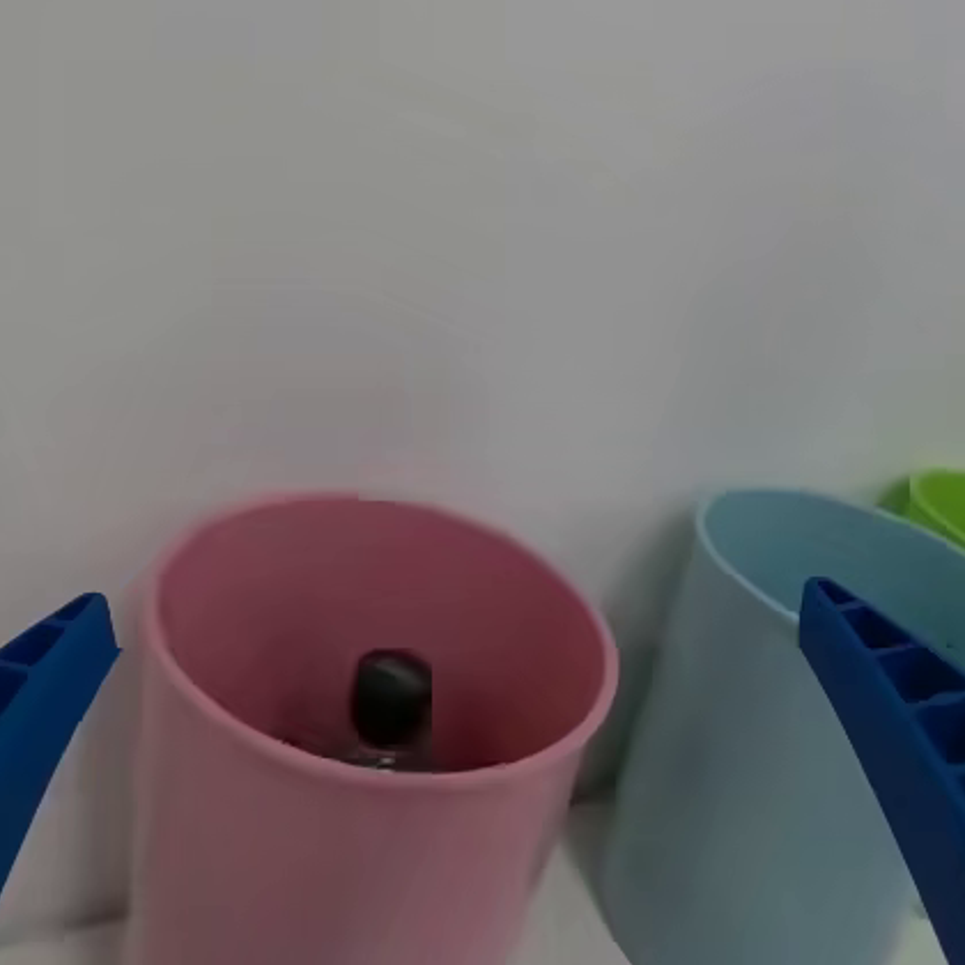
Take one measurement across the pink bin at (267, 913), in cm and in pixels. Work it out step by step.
Actual size ≈ 14.0 cm
Edge pixels: (139, 786), (561, 812)
Size in the image = sqrt((561 - 139)^2 + (812 - 786)^2) = 423 px
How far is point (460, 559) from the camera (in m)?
0.389
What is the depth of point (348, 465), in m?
0.390
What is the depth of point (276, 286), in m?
0.347
